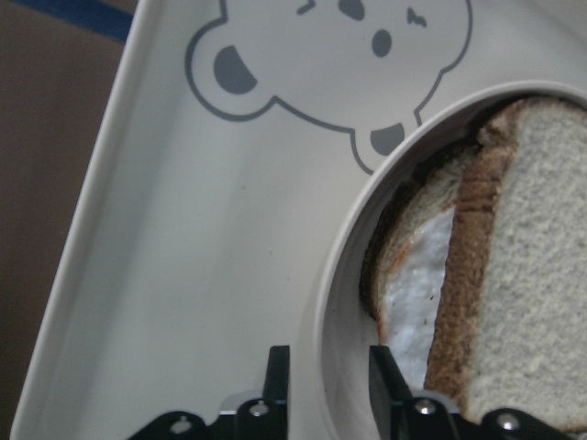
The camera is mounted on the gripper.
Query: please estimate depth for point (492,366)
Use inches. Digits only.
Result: 7.5
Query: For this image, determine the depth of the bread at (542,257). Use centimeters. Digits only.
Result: 19.7
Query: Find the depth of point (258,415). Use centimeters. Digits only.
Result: 11.0
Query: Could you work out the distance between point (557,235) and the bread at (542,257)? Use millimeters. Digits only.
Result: 13
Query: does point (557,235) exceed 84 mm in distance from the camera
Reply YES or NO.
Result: YES
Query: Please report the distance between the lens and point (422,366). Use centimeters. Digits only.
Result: 19.8
